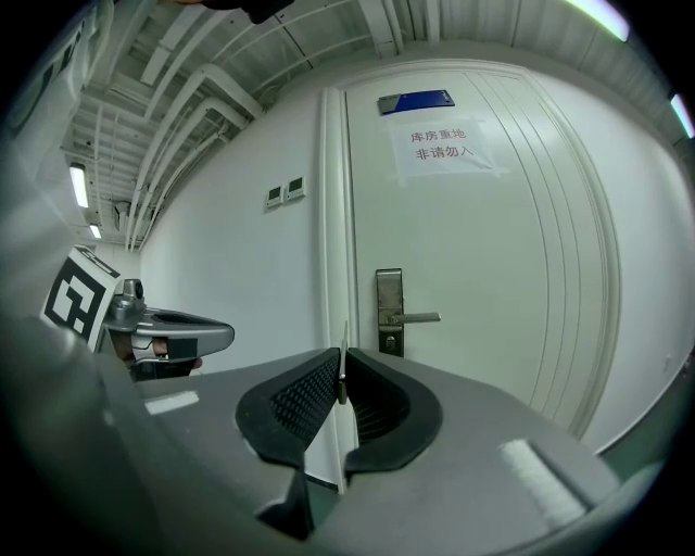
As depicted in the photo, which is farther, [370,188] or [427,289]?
[370,188]

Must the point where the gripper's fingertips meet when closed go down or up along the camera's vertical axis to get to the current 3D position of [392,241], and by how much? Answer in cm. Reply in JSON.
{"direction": "up", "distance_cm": 14.3}

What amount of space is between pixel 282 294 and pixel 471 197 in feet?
2.191

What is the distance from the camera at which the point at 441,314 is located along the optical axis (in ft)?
1.250

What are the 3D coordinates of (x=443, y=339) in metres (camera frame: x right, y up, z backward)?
(0.251, -0.168, -0.374)

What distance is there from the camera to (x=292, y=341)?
0.543 meters

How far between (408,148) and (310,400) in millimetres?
613

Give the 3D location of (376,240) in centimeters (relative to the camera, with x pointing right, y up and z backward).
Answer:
(8.2, 9.6, -45.1)

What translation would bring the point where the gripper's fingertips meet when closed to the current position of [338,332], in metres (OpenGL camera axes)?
(-0.019, -0.119, -0.362)

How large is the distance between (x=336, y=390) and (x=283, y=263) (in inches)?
21.17

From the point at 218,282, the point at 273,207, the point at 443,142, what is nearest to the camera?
the point at 443,142

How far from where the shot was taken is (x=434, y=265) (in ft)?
1.289

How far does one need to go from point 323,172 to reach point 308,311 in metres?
0.468

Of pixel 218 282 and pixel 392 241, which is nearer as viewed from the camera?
pixel 392 241

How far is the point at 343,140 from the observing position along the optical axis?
19.69 inches

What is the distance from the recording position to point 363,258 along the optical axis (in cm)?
46.3

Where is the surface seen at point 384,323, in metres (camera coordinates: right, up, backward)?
(0.101, -0.130, -0.422)

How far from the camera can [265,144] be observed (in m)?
0.677

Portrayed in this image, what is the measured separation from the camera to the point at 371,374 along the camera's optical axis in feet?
0.248

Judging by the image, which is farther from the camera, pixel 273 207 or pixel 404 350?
pixel 273 207

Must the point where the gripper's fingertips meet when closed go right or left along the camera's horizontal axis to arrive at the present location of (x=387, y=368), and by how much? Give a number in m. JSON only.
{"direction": "right", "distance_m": 0.027}

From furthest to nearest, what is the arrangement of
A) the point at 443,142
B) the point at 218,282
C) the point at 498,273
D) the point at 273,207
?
the point at 218,282 > the point at 273,207 > the point at 443,142 > the point at 498,273

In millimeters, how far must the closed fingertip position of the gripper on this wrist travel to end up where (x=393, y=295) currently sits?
337

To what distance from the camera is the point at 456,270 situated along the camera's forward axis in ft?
1.222

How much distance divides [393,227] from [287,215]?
1.283ft

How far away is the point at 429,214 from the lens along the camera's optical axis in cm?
40.0

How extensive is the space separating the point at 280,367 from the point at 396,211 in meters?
0.458
